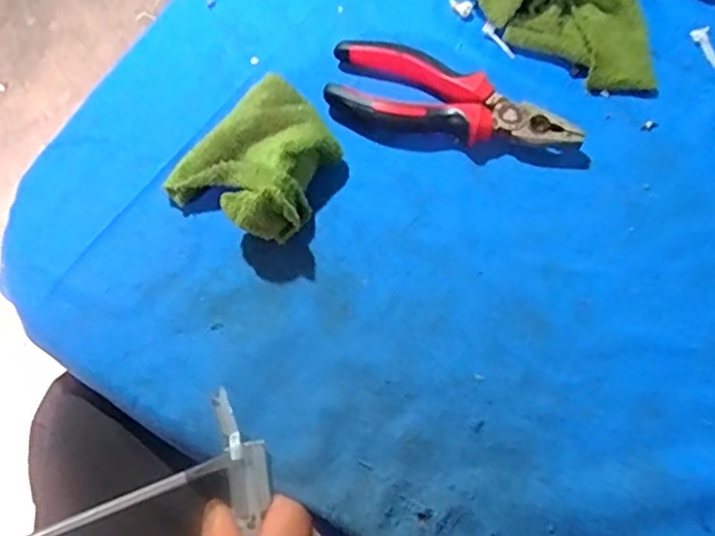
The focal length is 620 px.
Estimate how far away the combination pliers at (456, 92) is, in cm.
39.3
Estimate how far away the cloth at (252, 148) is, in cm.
36.6
